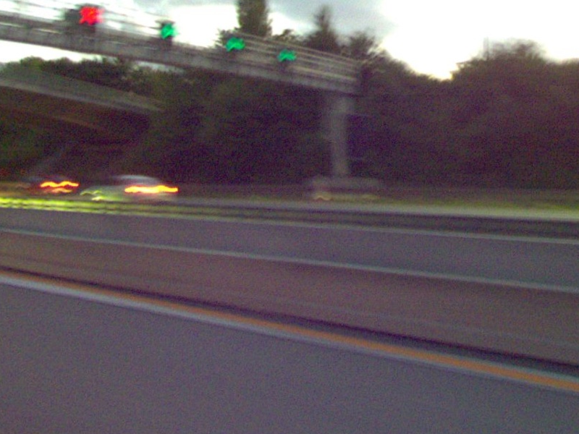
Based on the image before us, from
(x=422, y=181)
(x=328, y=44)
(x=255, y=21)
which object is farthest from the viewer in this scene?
(x=255, y=21)

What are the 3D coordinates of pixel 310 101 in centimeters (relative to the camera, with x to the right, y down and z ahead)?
(143, -731, 4658)

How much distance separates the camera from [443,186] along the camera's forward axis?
36.8 m

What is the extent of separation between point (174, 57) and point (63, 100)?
23687 mm

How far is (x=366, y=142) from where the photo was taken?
130ft

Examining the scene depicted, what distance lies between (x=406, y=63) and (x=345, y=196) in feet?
42.9

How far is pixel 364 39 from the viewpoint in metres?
48.3

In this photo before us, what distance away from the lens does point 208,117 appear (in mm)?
48053

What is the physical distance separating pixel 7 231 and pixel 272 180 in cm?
3567

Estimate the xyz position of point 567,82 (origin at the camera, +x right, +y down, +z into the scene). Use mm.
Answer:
(14020, -6593, 35132)

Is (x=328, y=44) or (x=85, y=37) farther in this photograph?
(x=328, y=44)

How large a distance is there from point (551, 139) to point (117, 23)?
20318mm

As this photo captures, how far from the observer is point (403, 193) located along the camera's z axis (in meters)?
33.6

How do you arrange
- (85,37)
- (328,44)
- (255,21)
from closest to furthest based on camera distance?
(85,37) → (328,44) → (255,21)

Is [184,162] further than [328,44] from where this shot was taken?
Yes

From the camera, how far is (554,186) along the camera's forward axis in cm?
3247

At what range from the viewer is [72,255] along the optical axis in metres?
9.61

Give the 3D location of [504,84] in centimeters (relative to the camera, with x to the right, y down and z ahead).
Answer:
(1193, -711, 3882)

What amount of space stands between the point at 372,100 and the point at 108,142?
116 ft

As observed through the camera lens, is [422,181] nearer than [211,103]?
Yes

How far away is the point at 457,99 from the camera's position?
4328 cm

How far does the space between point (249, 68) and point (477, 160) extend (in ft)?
40.5

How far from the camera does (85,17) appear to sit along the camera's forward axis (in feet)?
89.9
